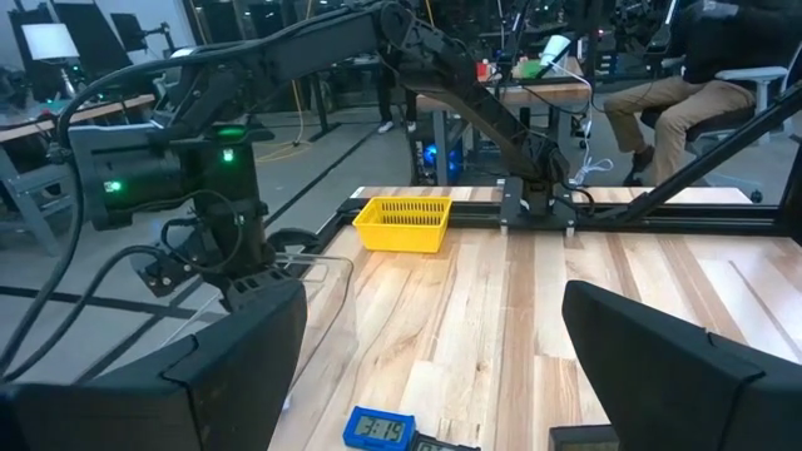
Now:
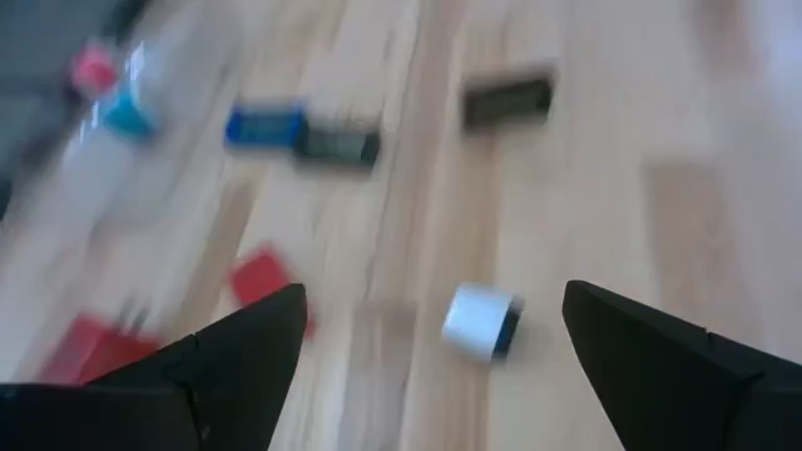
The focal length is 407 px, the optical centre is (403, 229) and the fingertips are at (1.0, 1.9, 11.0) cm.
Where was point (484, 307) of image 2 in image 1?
out of view
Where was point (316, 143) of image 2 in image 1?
[424, 448]
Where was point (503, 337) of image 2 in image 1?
out of view
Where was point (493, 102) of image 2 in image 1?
out of view
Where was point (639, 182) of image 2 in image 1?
out of view
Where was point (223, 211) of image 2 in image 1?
out of view
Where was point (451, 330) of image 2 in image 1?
out of view
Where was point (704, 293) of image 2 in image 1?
out of view
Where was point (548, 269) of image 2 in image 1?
out of view
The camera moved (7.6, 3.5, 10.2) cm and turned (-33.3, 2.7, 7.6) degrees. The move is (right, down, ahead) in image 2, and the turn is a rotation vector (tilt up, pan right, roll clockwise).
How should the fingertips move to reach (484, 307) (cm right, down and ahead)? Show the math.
Match in image 1: out of view, so can't triangulate
Estimated depth ≈ 20.7 cm
Right of the camera = (x − centre x) × depth / focal length = (484 − 403) × 20.7 / 407 = 4.1 cm
Down from the camera = (y − centre y) × depth / focal length = (307 − 229) × 20.7 / 407 = 4.0 cm
Offset = (right, down, depth) − fingertips = (4.1, 4.0, 20.7) − (1.0, 1.9, 11.0) = (3.1, 2.1, 9.7) cm
Between the fingers? no
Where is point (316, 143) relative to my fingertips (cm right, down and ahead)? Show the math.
Match in image 1: (424, 448)
Lens distortion: small
Corrected for the turn = (424, 448) rotated by (33.3, -2.7, -7.6) degrees = (414, 191)
Shift in x = 414 − 316 = 98 px
Pixels from centre = 414 − 403 = 11 px
Depth = (focal length × move right − pixels from centre × move ahead) / shift = (407 × 7.6 − 11 × 10.2) / 98 = (3093.2 − 112.2) / 98 = 2981 / 98 = 30.4 cm
Right of the camera = (x − centre x) × depth / focal length = (316 − 403) × 30.4 / 407 = -6.5 cm
Down from the camera = (y − centre y) × depth / focal length = (143 − 229) × 30.4 / 407 = -6.4 cm
Offset = (right, down, depth) − fingertips = (-6.5, -6.4, 30.4) − (1.0, 1.9, 11.0) = (-7.5, -8.3, 19.4) cm
Between the fingers? no
